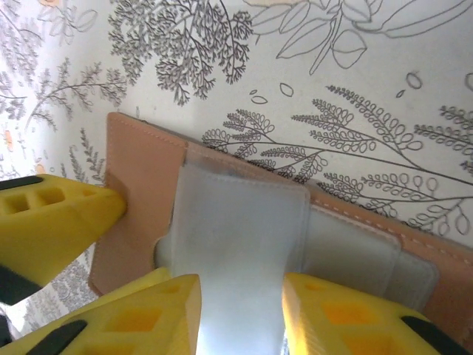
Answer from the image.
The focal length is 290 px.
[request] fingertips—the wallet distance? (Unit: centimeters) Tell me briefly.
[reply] That's about 3.8 centimeters.
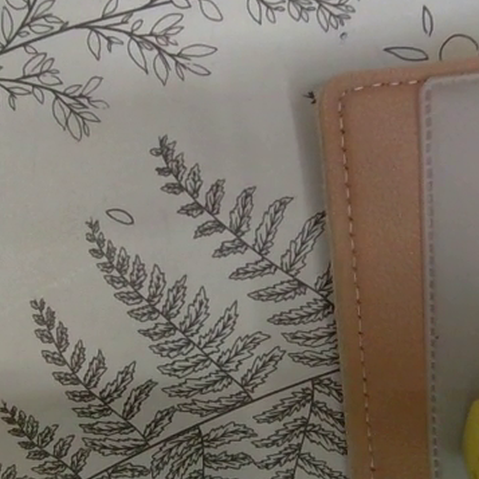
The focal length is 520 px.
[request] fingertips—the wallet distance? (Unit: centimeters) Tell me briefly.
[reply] That's about 6.8 centimeters.
